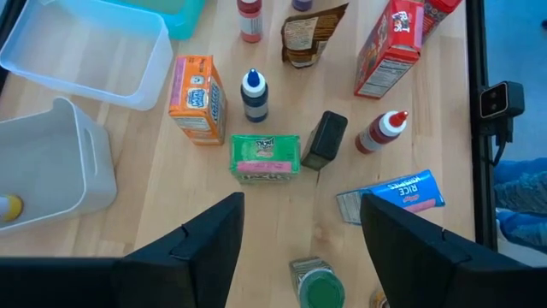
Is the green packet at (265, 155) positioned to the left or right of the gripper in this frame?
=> Should be left.
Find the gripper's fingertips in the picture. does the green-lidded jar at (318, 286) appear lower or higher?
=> In the picture, the green-lidded jar at (318, 286) appears lower than the gripper's fingertips.
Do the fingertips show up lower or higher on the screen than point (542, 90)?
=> The fingertips are lower in the 2D image.
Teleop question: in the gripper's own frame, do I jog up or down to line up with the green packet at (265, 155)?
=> You'd move down.
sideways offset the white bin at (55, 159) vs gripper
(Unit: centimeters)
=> 32.2 centimeters to the left, more or less.
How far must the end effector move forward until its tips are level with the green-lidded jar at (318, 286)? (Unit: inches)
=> The green-lidded jar at (318, 286) is 4.4 inches ahead.
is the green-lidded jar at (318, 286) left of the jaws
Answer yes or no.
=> no
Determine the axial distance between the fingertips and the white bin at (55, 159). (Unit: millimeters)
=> Close to 264 millimeters.
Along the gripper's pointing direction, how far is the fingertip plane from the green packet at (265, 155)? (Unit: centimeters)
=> Estimated 16.3 centimeters.
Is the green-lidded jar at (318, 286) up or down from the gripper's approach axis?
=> Move down.
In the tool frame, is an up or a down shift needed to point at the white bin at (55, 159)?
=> The gripper should go down.
